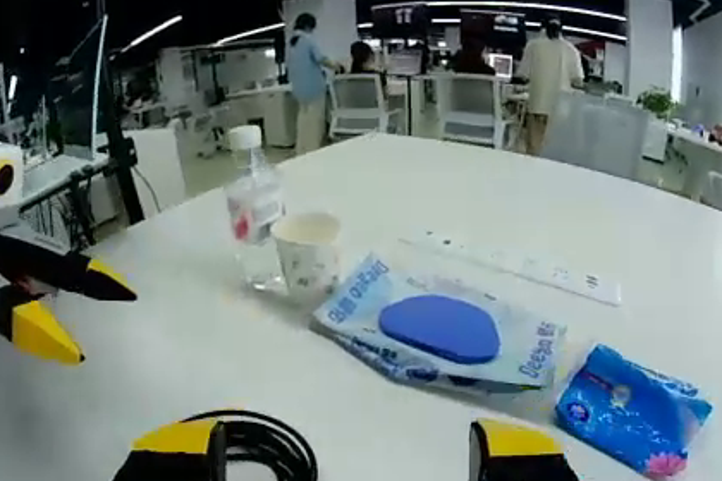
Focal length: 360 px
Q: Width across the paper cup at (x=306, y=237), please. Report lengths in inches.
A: 2.1
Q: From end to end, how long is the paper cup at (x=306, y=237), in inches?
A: 3.5
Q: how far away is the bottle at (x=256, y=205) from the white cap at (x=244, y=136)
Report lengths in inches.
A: 2.7
